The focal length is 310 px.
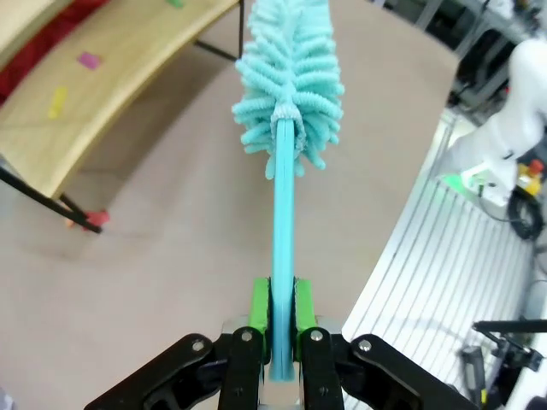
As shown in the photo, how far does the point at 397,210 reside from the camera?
0.503m

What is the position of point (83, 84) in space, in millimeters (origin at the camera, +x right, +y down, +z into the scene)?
(-255, -164, 324)

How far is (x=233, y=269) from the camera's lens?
1.464ft

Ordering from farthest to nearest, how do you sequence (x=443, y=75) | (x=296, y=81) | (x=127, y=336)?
(x=443, y=75)
(x=127, y=336)
(x=296, y=81)

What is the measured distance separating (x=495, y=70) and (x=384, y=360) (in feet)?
7.370

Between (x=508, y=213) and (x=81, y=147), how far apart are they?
3.073 ft

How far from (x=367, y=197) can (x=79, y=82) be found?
47.0 centimetres

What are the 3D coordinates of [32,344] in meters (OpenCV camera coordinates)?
(-0.416, 0.225, 0.365)

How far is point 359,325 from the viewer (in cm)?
58.1

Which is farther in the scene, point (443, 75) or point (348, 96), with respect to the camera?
point (443, 75)

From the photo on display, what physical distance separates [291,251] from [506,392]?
2.542ft

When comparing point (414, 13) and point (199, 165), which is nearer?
point (199, 165)

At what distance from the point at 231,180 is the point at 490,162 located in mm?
583

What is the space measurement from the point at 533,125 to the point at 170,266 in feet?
2.400

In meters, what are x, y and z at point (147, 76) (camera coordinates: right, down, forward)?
(-0.164, -0.167, 0.337)

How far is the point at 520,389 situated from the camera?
45.8 cm

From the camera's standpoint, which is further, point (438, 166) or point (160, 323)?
point (438, 166)

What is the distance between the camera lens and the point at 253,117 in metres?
0.177

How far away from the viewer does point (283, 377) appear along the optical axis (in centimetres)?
12.4

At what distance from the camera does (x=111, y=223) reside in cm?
44.1

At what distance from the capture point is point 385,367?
88mm

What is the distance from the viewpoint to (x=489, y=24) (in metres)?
1.081

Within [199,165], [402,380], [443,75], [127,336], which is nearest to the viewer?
[402,380]
